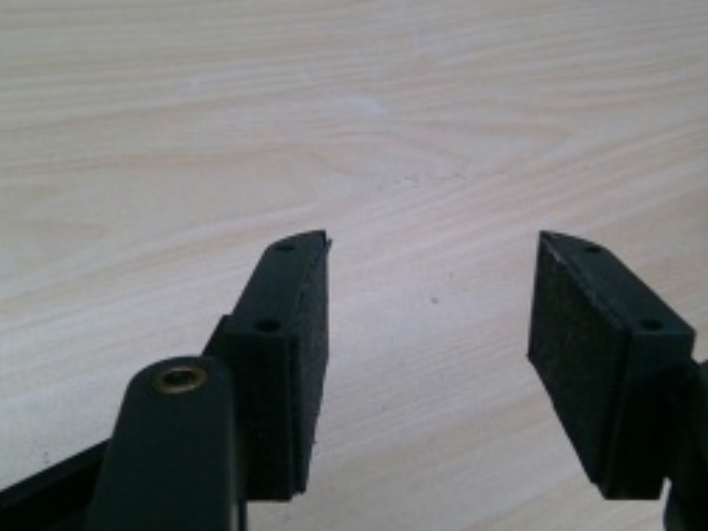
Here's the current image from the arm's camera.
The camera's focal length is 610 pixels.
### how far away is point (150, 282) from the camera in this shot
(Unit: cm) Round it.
Roughly 20 centimeters.

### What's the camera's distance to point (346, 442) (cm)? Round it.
About 18 centimeters.

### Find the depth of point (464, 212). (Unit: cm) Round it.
It's 24 centimeters away.

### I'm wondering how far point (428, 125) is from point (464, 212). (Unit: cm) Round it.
Roughly 5 centimeters.

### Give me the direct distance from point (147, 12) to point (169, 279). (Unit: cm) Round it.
~14 centimeters

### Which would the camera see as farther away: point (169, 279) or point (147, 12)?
Point (147, 12), it's more distant.

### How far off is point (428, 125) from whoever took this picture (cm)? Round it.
Looks like 26 centimeters.

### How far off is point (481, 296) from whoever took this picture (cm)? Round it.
Looks like 22 centimeters.

